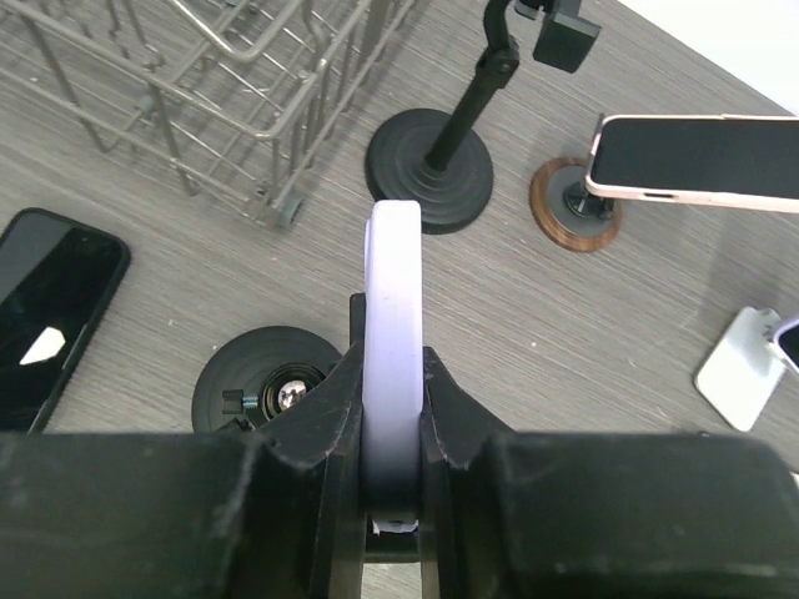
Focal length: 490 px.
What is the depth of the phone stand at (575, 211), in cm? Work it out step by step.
Actual span: about 9.1 cm
Endpoints: (539, 168), (604, 245)
Span in pixels = sqrt((604 - 539)^2 + (245 - 168)^2) = 101 px
Distance = focal length * actual span / span in pixels = 490 * 9.1 / 101 = 44.1 cm
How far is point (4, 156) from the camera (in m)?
0.336
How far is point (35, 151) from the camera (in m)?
0.342
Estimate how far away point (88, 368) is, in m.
0.317
